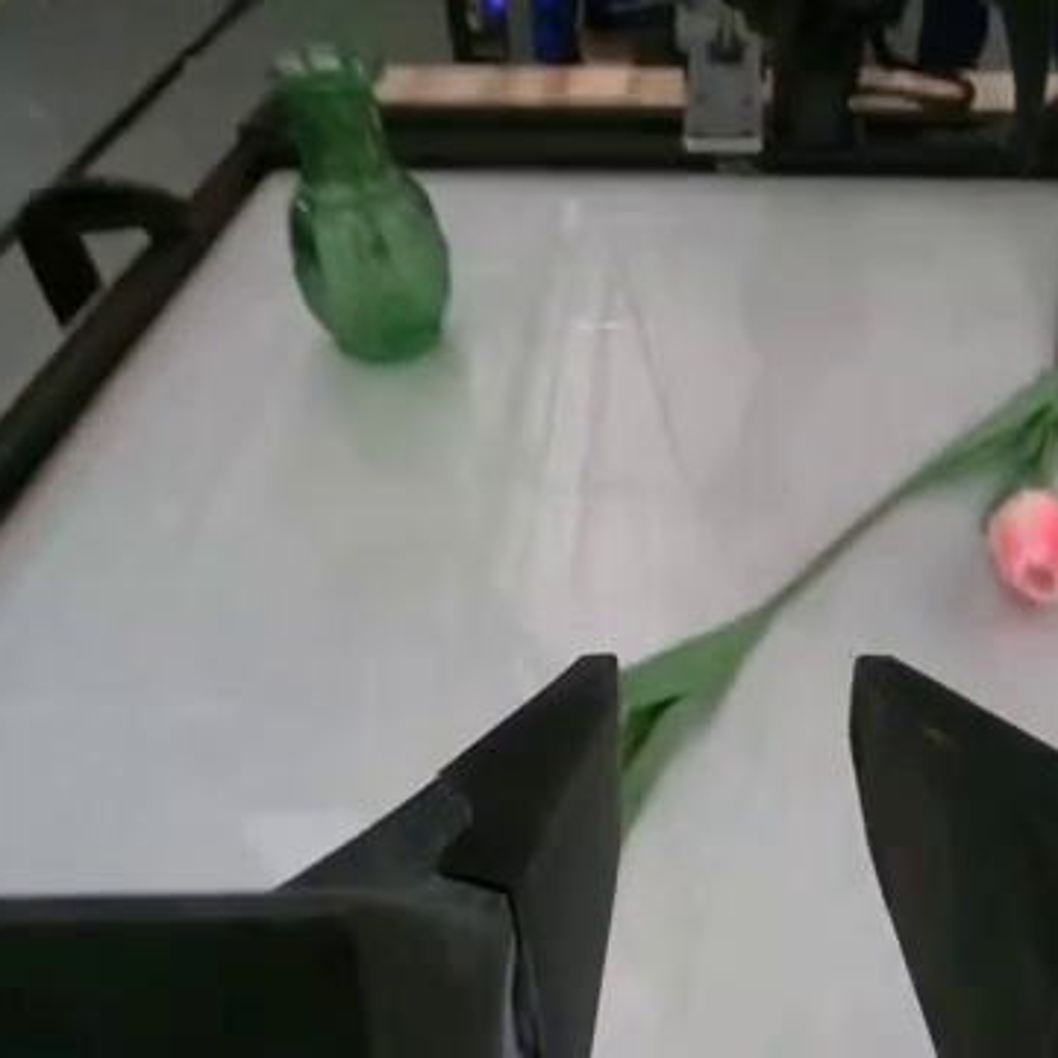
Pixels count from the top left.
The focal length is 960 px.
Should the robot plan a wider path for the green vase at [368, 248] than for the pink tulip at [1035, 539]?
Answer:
yes
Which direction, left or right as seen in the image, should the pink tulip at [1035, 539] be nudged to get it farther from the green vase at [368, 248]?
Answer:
right
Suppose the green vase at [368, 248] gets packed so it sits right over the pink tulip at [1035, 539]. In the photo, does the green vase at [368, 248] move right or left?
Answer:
right
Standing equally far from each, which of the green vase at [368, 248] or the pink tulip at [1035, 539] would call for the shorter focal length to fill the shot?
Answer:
the green vase
